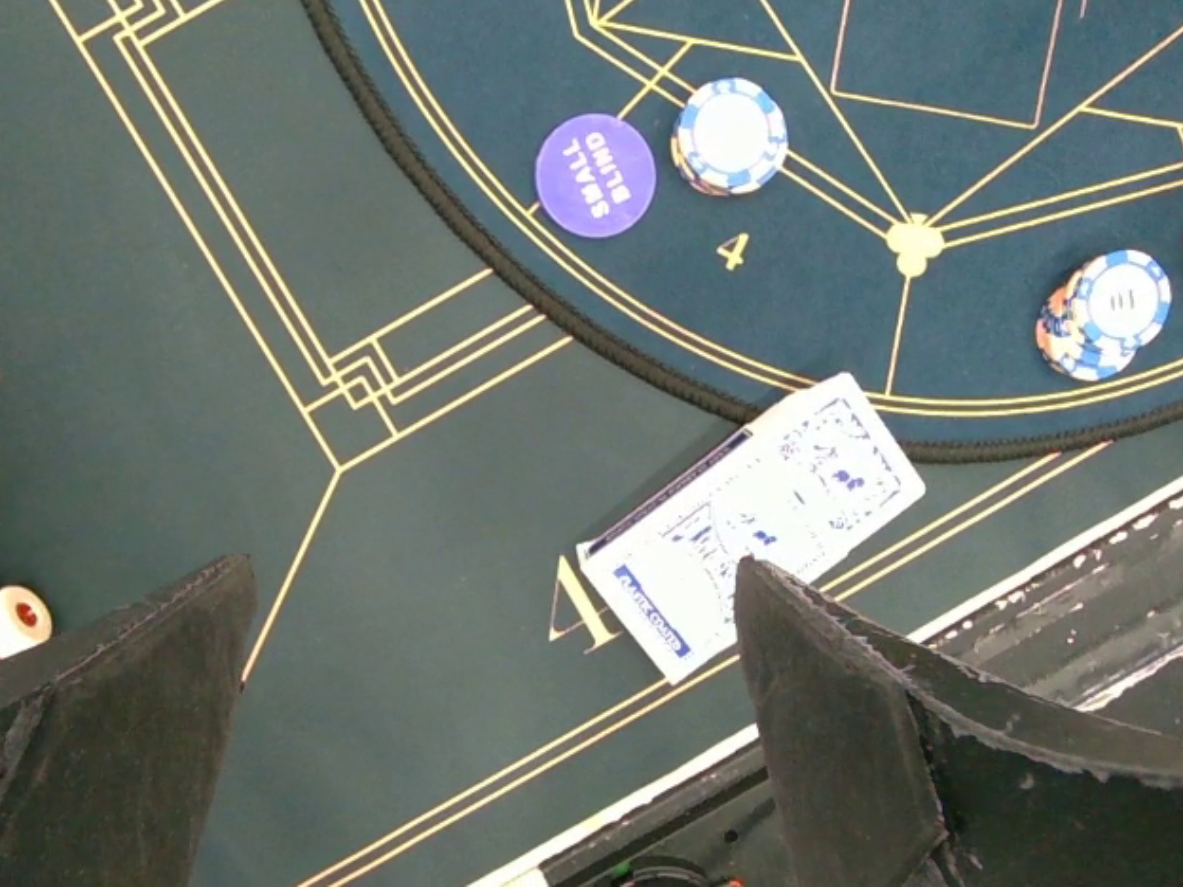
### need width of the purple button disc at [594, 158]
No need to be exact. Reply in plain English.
About 0.05 m, judging by the image.

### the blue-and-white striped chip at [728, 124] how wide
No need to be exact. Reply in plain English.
My estimate is 0.04 m.

